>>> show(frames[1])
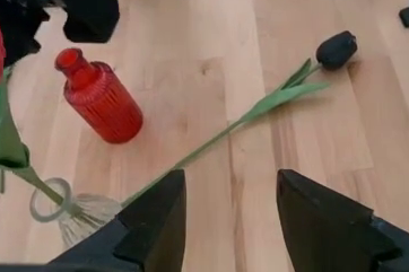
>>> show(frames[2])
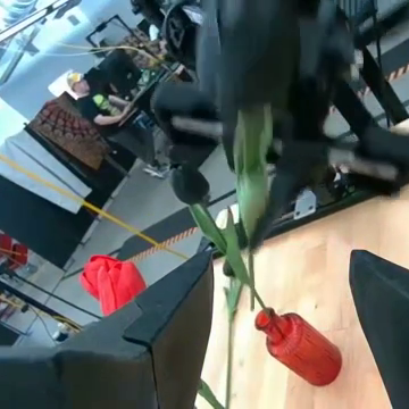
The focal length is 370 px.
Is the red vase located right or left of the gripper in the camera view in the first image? Left
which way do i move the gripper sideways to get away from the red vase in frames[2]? Left
